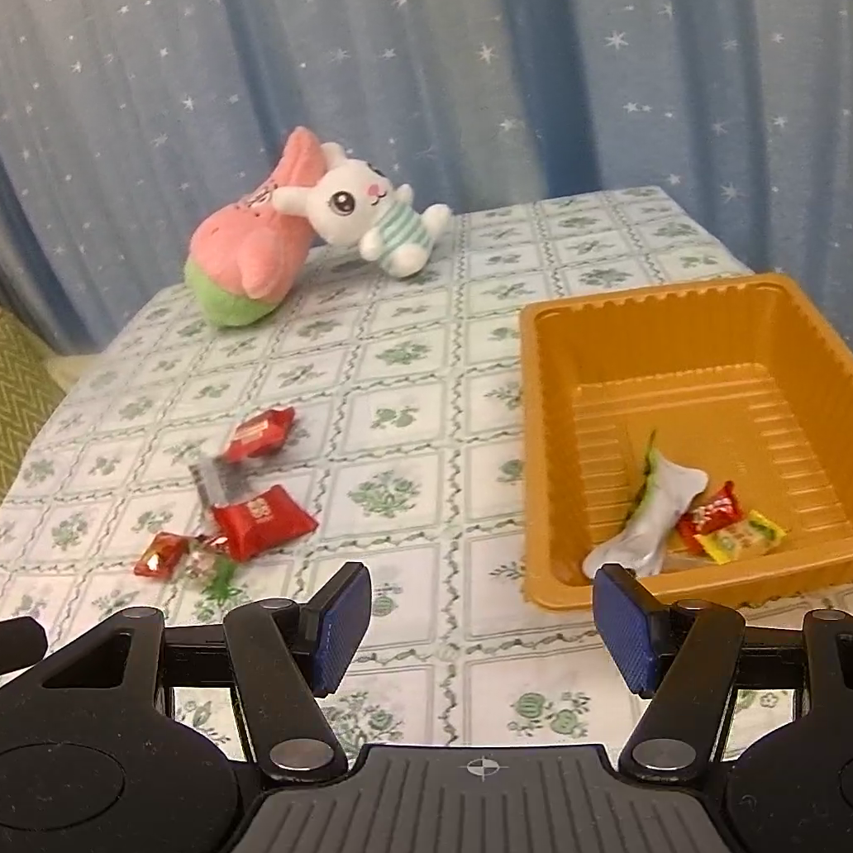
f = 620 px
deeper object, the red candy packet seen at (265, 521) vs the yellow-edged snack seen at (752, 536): red candy packet
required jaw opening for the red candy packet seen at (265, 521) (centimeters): 4
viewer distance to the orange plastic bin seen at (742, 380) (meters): 0.44
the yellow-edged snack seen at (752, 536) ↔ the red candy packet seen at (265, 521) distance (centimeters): 30
